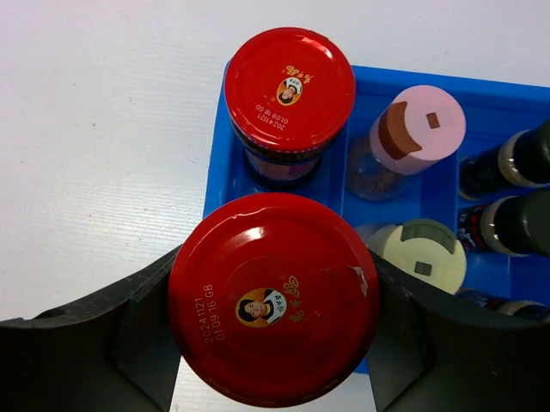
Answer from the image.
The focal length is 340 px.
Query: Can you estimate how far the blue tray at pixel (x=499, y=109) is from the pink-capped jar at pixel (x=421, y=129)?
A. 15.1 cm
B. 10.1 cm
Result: B
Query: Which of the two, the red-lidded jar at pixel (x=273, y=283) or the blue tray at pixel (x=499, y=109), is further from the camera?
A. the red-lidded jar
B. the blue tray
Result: B
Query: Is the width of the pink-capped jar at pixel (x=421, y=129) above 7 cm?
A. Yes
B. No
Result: B
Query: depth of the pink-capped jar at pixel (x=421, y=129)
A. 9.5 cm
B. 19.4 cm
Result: B
